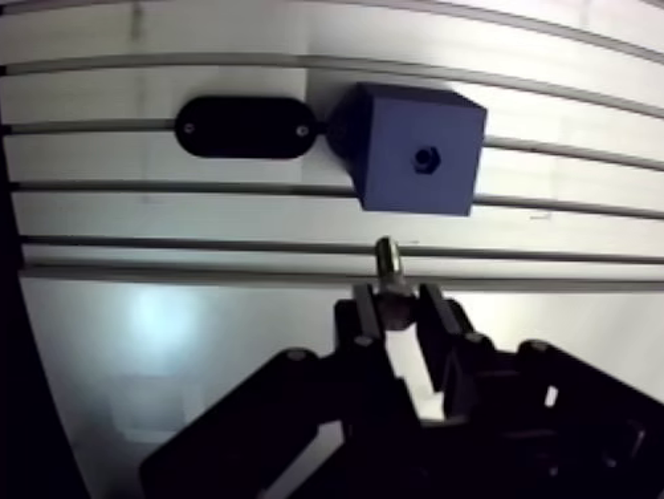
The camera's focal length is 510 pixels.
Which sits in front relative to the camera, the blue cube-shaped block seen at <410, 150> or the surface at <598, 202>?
The blue cube-shaped block seen at <410, 150>
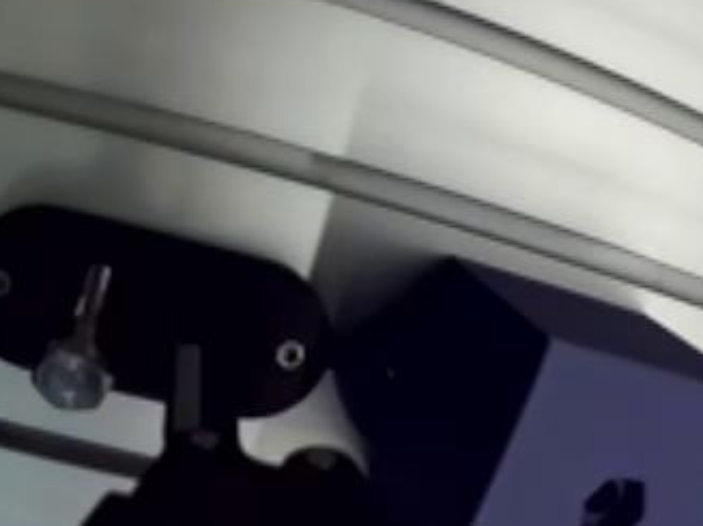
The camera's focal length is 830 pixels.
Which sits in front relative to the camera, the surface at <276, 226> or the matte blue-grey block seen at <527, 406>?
The matte blue-grey block seen at <527, 406>
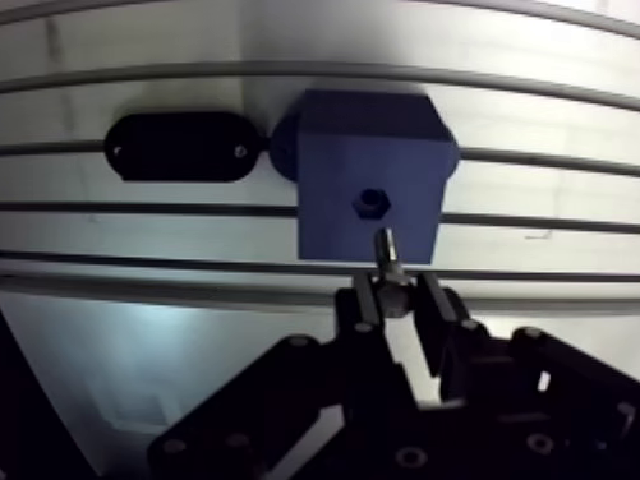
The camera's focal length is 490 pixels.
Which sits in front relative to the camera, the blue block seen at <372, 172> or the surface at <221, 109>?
The blue block seen at <372, 172>
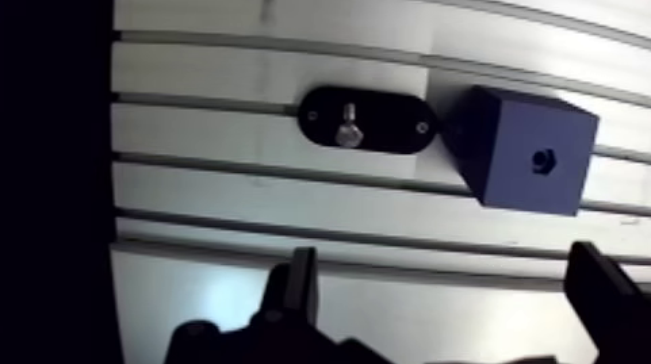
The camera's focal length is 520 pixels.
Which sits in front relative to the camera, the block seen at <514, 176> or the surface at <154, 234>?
The block seen at <514, 176>
